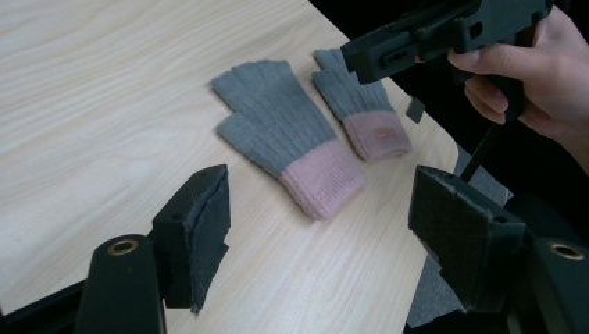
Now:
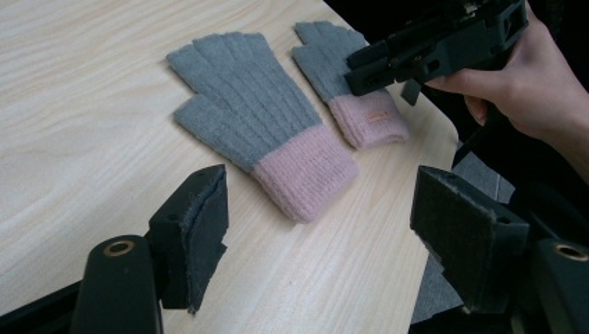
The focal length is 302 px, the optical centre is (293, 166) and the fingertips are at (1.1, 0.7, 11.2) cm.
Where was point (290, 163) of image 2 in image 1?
[310, 170]
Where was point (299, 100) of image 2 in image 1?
[317, 118]
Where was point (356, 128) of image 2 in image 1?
[365, 143]
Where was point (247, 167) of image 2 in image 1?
[276, 173]
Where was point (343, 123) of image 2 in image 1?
[355, 138]
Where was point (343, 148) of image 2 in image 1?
[355, 159]
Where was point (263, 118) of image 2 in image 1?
[288, 133]
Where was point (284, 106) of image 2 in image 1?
[305, 123]
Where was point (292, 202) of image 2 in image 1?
[312, 202]
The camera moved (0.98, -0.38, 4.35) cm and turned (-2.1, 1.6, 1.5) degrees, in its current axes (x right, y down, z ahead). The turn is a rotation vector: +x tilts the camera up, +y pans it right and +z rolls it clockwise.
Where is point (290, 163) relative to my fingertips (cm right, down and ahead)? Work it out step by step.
Same point in image 1: (310, 170)
Lens distortion: small
Corrected for the turn = (310, 170) rotated by (2.1, -1.6, -1.5) degrees = (302, 159)
Parallax in x = 302 - 290 = 12 px
Pixels from centre = 302 - 293 = 9 px
Depth = (focal length * move right - pixels from centre * move ahead) / parallax = (302 * 0.98 - 9 * 4.35) / 12 = (295.96 - 39.15) / 12 = 256.81 / 12 = 21.4 cm
Right of the camera = (x - centre x) * depth / focal length = (290 - 293) * 21.4 / 302 = -0.2 cm
Down from the camera = (y - centre y) * depth / focal length = (163 - 166) * 21.4 / 302 = -0.2 cm
Offset = (right, down, depth) - fingertips = (-0.2, -0.2, 21.4) - (1.1, 0.7, 11.2) = (-1.3, -0.9, 10.2) cm
Between the fingers? no
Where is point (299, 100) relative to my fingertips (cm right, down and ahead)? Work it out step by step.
Same point in image 1: (317, 118)
Lens distortion: small
Corrected for the turn = (317, 118) rotated by (2.1, -1.6, -1.5) degrees = (307, 106)
Parallax in x = 307 - 299 = 8 px, too small to triangulate
Depth by eye ~ 24.8 cm
Right of the camera = (x - centre x) * depth / focal length = (299 - 293) * 24.8 / 302 = 0.5 cm
Down from the camera = (y - centre y) * depth / focal length = (100 - 166) * 24.8 / 302 = -5.4 cm
Offset = (right, down, depth) - fingertips = (0.5, -5.4, 24.8) - (1.1, 0.7, 11.2) = (-0.6, -6.1, 13.6) cm
Between the fingers? no
